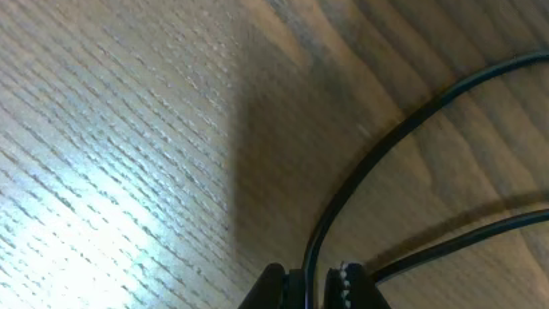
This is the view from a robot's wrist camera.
the spot at pixel <368, 288> observed depth: 7.9 centimetres
Euclidean distance the spot at pixel <368, 288> to the spot at pixel <541, 133>: 11.3 centimetres
camera depth of the spot at pixel <54, 99>: 13.7 centimetres
the spot at pixel <482, 284> camera depth: 15.7 centimetres
range to the spot at pixel <480, 60>: 14.5 centimetres
